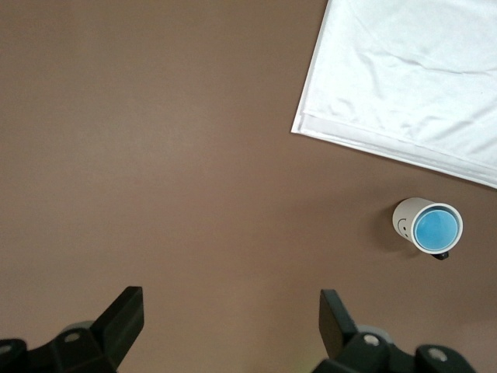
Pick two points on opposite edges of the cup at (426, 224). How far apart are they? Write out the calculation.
Actual size: about 9.1 cm
Edges: (421, 250), (432, 201)
Size in pixels = sqrt((432 - 421)^2 + (250 - 201)^2) = 50 px
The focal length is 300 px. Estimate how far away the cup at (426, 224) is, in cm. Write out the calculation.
Depth = focal length * actual size / size in pixels = 300 * 9.1 / 50 = 54.6 cm
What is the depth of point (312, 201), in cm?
62.2
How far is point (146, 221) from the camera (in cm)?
62.8
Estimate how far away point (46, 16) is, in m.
0.57
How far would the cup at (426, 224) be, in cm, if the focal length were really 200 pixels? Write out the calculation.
Depth = focal length * actual size / size in pixels = 200 * 9.1 / 50 = 36.4 cm
